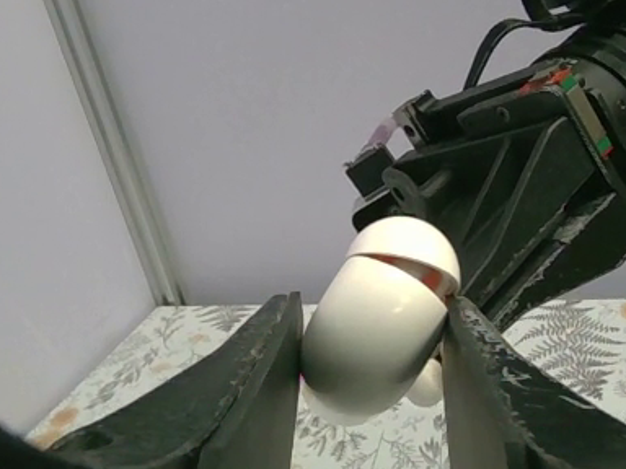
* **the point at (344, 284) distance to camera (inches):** 5.2
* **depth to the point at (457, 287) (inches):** 5.4
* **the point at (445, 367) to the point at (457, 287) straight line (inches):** 0.6
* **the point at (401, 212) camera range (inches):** 12.5
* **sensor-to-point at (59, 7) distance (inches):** 30.9
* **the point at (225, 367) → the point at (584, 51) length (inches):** 8.2
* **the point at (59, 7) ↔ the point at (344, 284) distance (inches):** 29.7
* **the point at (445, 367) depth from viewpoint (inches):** 5.2
